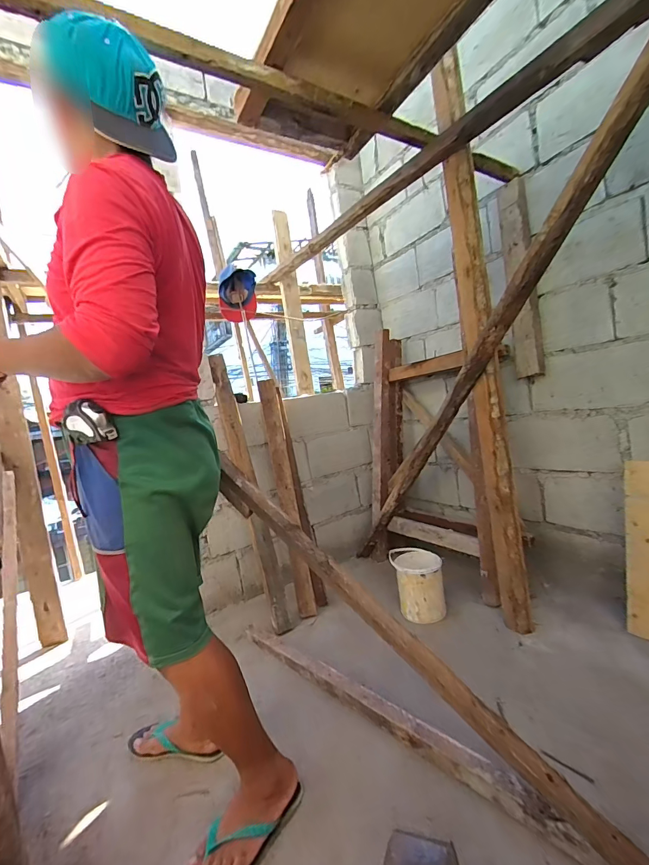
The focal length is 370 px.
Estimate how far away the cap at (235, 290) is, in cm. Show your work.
Endpoints: (231, 264), (234, 323)
Actual size ~ 28.3 cm
Size in pixels = sqrt((234 - 231)**2 + (323 - 264)**2) = 59 px
Depth = focal length * actual size / size in pixels = 370 * 28.3 / 59 = 177.5 cm
